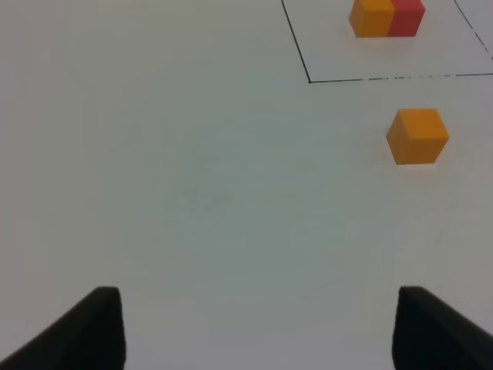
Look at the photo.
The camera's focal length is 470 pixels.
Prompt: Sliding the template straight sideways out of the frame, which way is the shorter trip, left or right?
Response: Right.

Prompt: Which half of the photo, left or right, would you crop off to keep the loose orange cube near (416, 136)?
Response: Left.

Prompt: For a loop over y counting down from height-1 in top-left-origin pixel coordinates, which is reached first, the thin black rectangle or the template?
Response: The thin black rectangle.

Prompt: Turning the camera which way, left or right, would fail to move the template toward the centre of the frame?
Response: Left.

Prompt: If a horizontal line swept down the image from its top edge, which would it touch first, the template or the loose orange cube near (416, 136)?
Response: The template.

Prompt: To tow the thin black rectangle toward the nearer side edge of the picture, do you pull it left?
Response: No.

